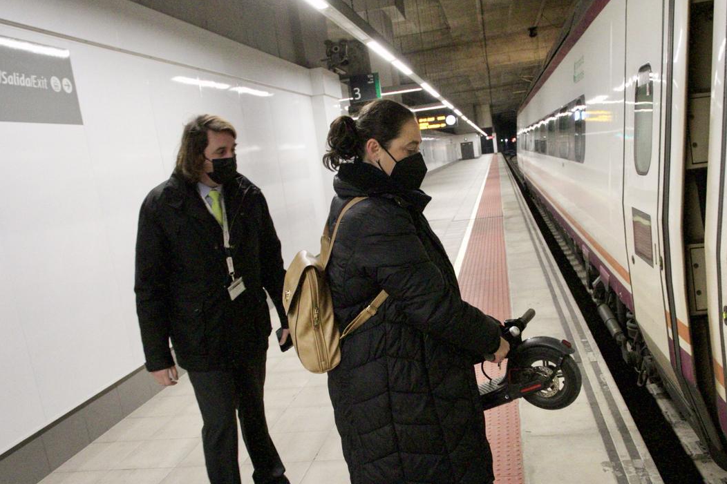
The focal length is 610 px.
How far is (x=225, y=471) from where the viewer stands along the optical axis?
279 cm

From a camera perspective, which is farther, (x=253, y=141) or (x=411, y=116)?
(x=253, y=141)

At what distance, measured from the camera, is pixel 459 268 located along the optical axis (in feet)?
27.7

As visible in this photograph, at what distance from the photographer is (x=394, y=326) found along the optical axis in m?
1.80

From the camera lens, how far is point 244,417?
3.04 meters

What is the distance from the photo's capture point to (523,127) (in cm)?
1943

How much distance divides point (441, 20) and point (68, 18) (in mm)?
15084

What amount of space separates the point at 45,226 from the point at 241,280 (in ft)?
6.46

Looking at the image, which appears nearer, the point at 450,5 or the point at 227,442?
the point at 227,442

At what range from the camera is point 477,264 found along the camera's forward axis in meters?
8.50

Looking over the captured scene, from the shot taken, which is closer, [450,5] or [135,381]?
[135,381]

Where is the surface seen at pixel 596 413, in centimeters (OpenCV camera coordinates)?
(142, 104, 349)

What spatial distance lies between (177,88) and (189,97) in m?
0.22

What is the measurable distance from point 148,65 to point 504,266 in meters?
4.94

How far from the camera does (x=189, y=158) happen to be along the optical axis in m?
2.72

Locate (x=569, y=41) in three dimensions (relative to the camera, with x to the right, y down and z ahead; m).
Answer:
(2.34, -2.23, 6.86)

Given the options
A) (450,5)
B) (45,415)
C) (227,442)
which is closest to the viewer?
(227,442)

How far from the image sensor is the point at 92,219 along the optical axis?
15.1 ft

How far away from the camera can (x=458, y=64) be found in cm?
2689

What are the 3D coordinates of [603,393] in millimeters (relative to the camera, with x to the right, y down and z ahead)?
(1553, 982, 3723)

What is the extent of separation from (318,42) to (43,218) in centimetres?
781

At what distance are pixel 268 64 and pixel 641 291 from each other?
20.6ft

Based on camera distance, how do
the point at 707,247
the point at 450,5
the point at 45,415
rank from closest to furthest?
the point at 707,247
the point at 45,415
the point at 450,5
